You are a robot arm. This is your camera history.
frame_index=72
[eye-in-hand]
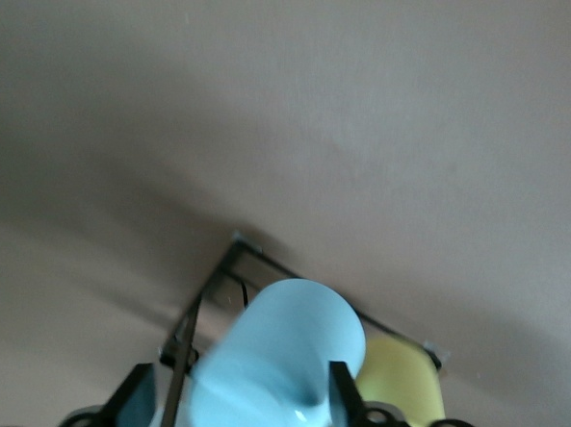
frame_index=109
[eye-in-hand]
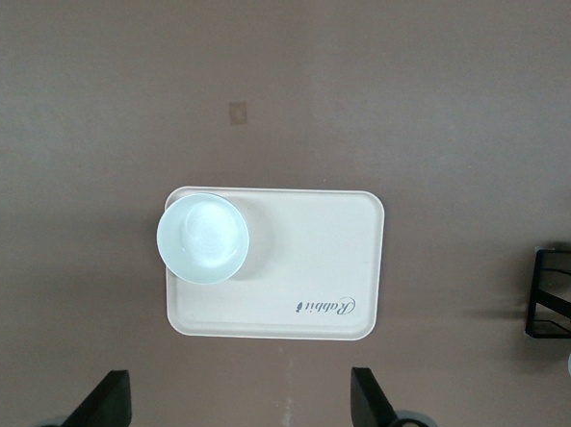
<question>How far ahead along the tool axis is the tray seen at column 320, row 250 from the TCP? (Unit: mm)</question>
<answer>approx. 379mm</answer>
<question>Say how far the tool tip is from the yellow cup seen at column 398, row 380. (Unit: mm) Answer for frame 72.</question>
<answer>approx. 168mm</answer>
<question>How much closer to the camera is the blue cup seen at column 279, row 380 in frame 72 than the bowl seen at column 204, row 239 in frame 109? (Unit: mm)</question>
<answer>363mm</answer>
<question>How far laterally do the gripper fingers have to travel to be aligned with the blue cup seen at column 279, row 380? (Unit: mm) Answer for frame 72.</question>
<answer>right 16mm</answer>
